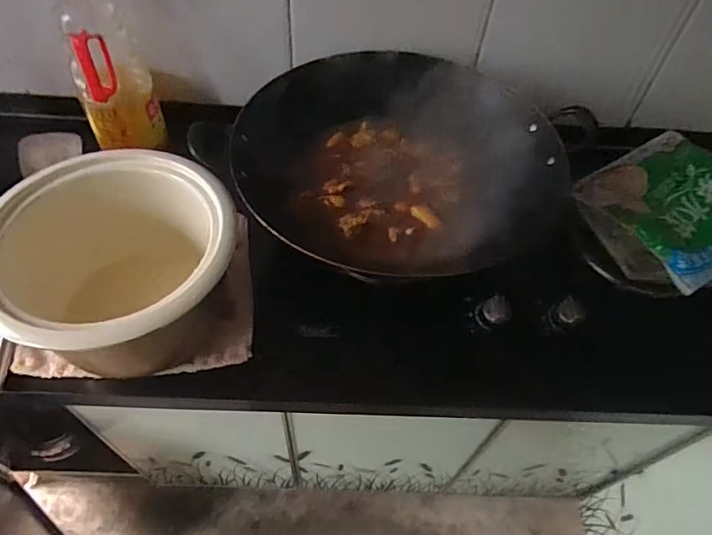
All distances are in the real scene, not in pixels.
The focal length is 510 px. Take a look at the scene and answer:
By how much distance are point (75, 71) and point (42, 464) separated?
907 mm

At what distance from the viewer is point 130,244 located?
0.759 meters

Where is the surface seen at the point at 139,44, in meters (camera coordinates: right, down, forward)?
(-0.335, -0.344, 0.796)

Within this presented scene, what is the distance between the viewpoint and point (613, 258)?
0.756 metres

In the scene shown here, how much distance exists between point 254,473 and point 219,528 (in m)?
0.260

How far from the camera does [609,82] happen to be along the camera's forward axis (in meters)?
0.882

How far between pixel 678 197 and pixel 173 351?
0.774 meters

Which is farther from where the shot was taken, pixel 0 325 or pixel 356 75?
pixel 356 75

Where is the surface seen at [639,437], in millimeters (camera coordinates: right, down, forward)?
(564, 340, 1005)

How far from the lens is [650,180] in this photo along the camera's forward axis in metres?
0.809

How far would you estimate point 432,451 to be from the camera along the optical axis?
3.556ft

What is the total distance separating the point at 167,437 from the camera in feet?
4.328

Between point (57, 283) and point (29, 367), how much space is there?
0.379ft

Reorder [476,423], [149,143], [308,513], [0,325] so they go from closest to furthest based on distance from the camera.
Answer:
[0,325], [149,143], [476,423], [308,513]

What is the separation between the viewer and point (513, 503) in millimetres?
1321

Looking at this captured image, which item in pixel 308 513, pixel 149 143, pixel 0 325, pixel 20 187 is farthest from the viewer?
pixel 308 513

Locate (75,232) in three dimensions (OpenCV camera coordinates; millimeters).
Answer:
(-374, -46, 680)

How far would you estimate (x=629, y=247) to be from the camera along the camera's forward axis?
736 mm

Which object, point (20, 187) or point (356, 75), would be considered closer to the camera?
point (20, 187)

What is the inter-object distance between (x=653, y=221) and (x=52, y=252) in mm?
827

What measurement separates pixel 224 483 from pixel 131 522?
0.316m

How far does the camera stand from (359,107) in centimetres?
77.5

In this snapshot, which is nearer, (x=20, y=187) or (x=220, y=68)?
(x=20, y=187)
